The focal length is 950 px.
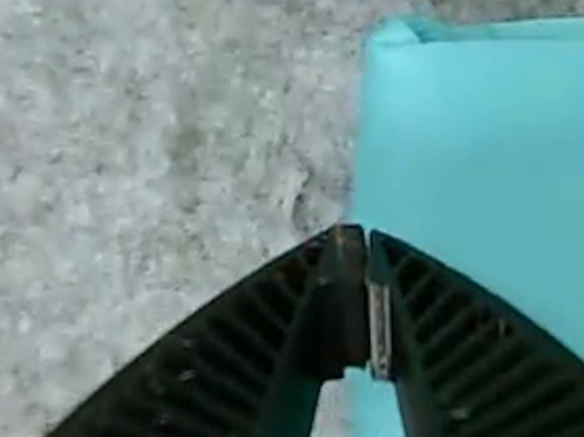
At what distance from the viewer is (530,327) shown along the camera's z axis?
106 millimetres

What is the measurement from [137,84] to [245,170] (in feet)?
0.068

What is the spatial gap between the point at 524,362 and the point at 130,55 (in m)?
0.077

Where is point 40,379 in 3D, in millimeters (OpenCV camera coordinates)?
(-38, 24, 157)

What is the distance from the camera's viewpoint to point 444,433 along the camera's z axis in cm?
9.3

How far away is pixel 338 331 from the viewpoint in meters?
0.121

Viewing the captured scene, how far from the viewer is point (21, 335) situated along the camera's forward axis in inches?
6.10

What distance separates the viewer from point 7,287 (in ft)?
0.504

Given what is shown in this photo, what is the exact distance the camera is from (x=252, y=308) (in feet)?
0.371

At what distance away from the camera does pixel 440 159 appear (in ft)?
0.448

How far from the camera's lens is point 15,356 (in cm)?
15.6

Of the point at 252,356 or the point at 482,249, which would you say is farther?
the point at 482,249

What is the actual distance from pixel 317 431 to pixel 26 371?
0.046 metres

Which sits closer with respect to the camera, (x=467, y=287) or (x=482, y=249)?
(x=467, y=287)

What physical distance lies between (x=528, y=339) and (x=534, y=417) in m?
0.013

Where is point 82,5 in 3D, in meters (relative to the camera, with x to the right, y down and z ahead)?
(-0.031, -0.032, 0.144)

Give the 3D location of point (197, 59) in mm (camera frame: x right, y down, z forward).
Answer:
(-14, -24, 145)

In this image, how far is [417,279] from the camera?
0.119 metres

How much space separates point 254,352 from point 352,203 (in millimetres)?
44

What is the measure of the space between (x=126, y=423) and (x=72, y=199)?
0.199ft
